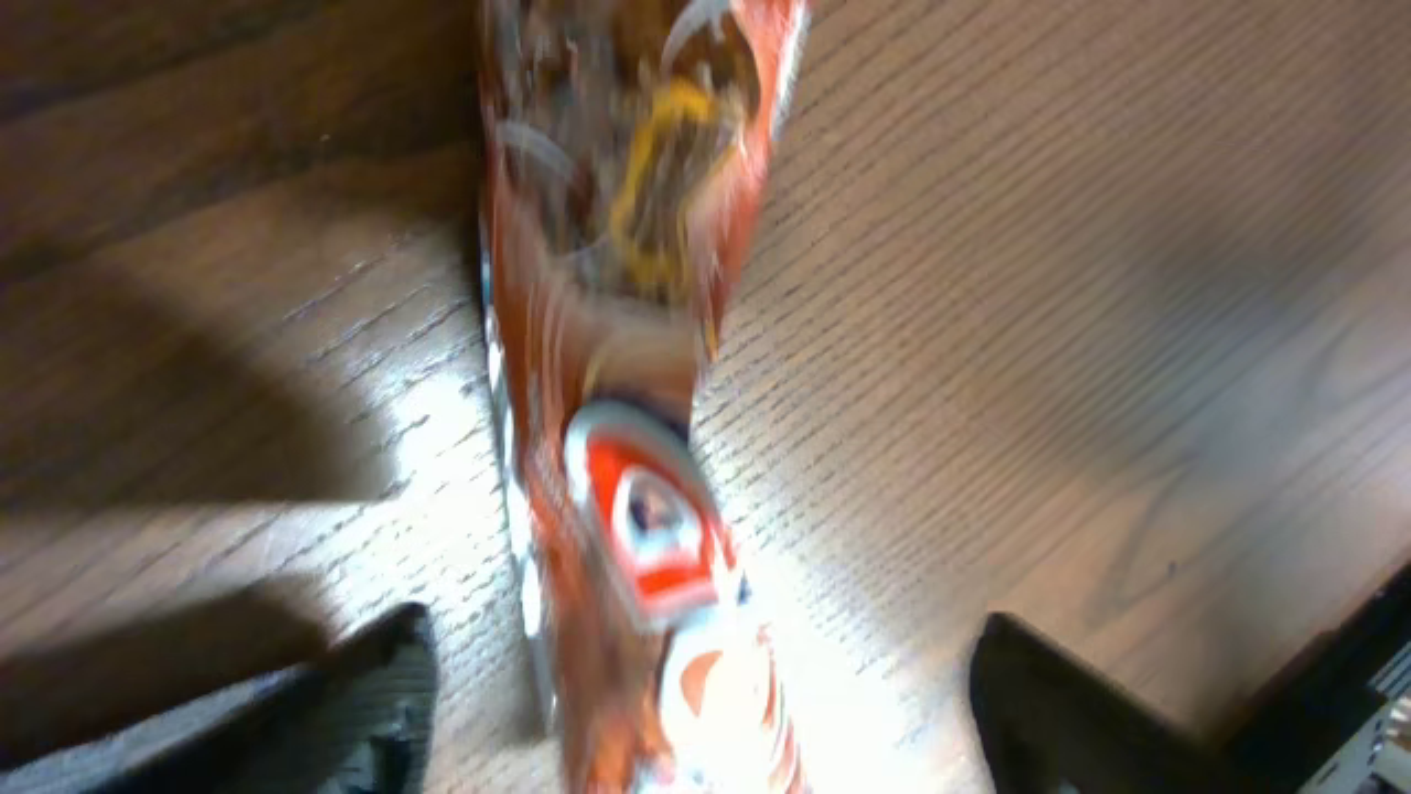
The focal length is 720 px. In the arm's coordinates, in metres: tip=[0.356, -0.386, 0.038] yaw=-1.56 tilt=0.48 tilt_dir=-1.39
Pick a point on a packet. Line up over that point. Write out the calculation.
Packet: pixel (640, 442)
Where the gripper would land: (604, 512)
Error right in the picture ≈ -0.007 m (measured parallel to the ground, though from here the point appears right of the landing spot)
Error up in the picture ≈ 0.030 m
Picture right, in the arm's axes = (cos(yaw), sin(yaw)) = (cos(-1.56), sin(-1.56)) = (0.011, -1.000)
Picture up, in the arm's axes = (-sin(yaw), cos(yaw)) = (1.000, 0.011)
Move = error right × picture right + error up × picture up = -0.007 × (0.011, -1.000) + 0.030 × (1.000, 0.011) = (0.030, 0.007) m
Target = tip + move = (0.356, -0.386) + (0.030, 0.007) = (0.386, -0.379) m
Distance to move = √(0.030² + 0.007²) = 0.031 m
Already lined up (within 0.02 m)? 0.031 ≥ 0.02, so no
